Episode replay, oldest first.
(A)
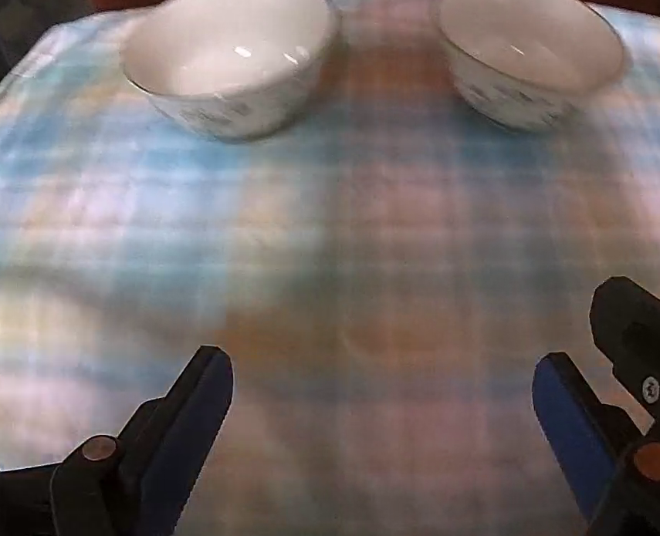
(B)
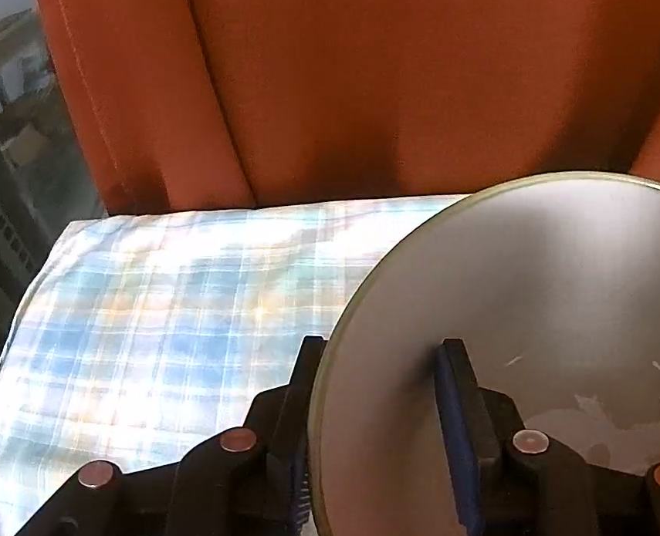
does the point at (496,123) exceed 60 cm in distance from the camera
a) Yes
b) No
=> b) No
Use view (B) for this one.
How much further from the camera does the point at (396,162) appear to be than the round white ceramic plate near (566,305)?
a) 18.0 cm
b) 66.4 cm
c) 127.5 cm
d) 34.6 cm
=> d) 34.6 cm
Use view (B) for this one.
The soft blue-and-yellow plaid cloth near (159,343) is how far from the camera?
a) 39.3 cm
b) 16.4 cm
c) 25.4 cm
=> a) 39.3 cm
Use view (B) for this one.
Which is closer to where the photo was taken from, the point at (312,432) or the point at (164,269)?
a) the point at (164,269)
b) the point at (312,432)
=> b) the point at (312,432)
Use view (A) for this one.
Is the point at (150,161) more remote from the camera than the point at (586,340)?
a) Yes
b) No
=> a) Yes
